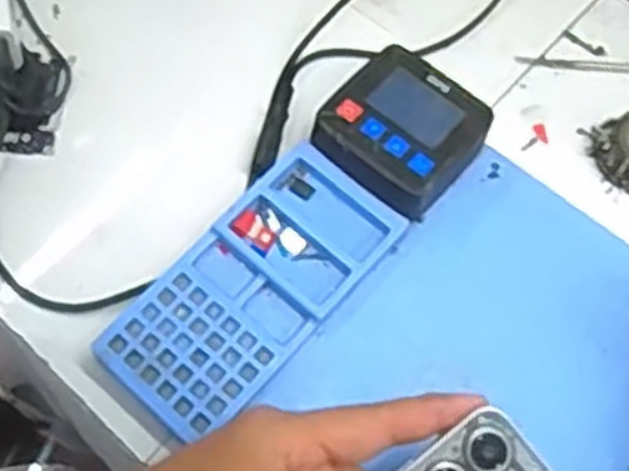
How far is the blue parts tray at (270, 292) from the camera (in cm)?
45.3
